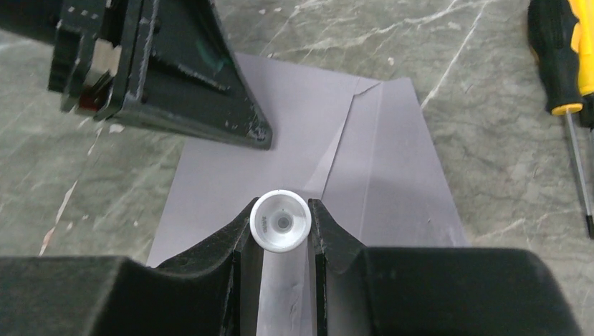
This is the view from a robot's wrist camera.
If I'm looking through this camera, how far away is the envelope at pixel column 307, row 117?
(1) 19.0 cm
(2) 9.9 cm

(1) 19.0 cm

Give the depth of the spot at pixel column 29, row 231 relative to the camera.
(1) 17.2 cm
(2) 70.2 cm
(3) 34.8 cm
(4) 141.6 cm

(1) 17.2 cm

What's the camera-distance offset of the spot at pixel column 274, row 258 beyond the white glue stick at pixel column 280, row 227?
(1) 4.9 cm
(2) 1.1 cm
(3) 10.3 cm
(4) 2.3 cm

(1) 4.9 cm

In terms of distance to the camera, which is greater: the spot at pixel column 478, row 323 or the spot at pixel column 432, row 97?
(1) the spot at pixel column 478, row 323
(2) the spot at pixel column 432, row 97

(2) the spot at pixel column 432, row 97

camera to the screwdriver at pixel column 557, row 61 distance pls
(1) 10.2 cm
(2) 18.6 cm

(2) 18.6 cm

Find the depth of the spot at pixel column 433, row 24.
(1) 6.9 cm
(2) 12.1 cm
(3) 21.1 cm

(3) 21.1 cm

Distance from camera: which is greater, the spot at pixel column 332, row 110 or the spot at pixel column 74, row 261?
(1) the spot at pixel column 332, row 110
(2) the spot at pixel column 74, row 261

(1) the spot at pixel column 332, row 110

